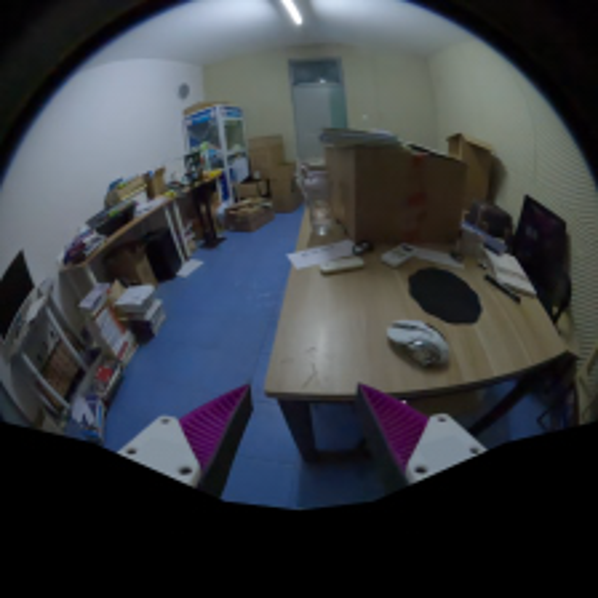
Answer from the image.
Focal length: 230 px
the wooden desk at (335, 327) or the point at (236, 273) nearer to camera wooden desk at (335, 327)
What depth would a depth sensor at the camera report for the cardboard box at (393, 193) (inches)? Digits only. 23
Estimate depth: the keyboard at (343, 260). Measure in inches. Digits only. 24
depth from camera for the point at (335, 415)
Measure in inches. Digits only. 37
